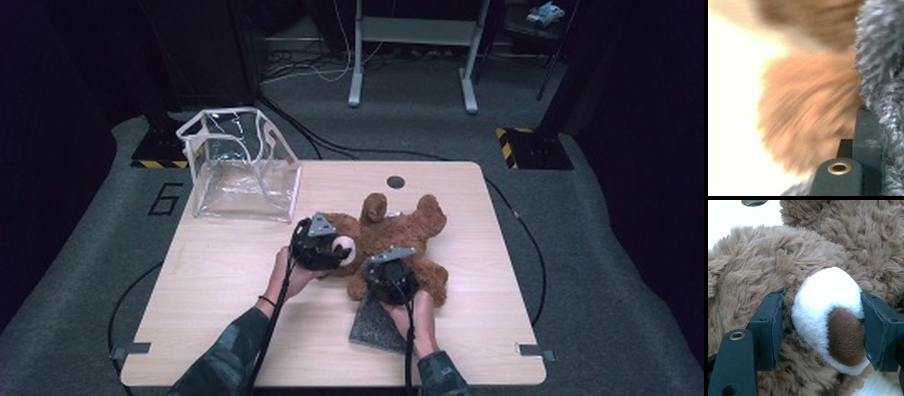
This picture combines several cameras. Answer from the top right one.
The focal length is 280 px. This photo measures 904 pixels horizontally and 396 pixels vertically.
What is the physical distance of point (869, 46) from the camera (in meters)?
0.084

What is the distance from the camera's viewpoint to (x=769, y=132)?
0.147 m

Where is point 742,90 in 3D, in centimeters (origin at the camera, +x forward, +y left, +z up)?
(17.1, 3.4, 0.4)

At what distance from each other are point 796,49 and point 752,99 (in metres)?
0.039

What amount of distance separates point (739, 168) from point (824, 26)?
0.095 metres

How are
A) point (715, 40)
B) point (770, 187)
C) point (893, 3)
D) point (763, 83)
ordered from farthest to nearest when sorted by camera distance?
point (715, 40) → point (763, 83) → point (770, 187) → point (893, 3)

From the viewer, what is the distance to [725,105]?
17.0cm

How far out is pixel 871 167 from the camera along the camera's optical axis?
7.6 centimetres

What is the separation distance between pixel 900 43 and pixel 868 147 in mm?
33

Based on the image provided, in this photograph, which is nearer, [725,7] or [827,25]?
[827,25]

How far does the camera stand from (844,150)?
8.6cm

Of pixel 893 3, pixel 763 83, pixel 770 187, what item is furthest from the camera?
pixel 763 83

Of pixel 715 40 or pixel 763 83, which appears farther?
pixel 715 40

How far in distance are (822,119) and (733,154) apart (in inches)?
2.06

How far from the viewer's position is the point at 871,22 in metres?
0.082

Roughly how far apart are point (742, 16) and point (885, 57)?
136mm

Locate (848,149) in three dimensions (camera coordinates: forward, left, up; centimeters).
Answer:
(8.5, -1.3, -1.6)

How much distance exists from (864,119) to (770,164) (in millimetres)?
71

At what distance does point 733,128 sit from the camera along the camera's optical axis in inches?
6.40

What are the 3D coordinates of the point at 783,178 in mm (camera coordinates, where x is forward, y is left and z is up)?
(131, 9, -36)

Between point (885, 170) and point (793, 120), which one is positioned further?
point (793, 120)

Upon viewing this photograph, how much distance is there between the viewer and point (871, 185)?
3.01 inches

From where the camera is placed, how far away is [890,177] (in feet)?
0.263
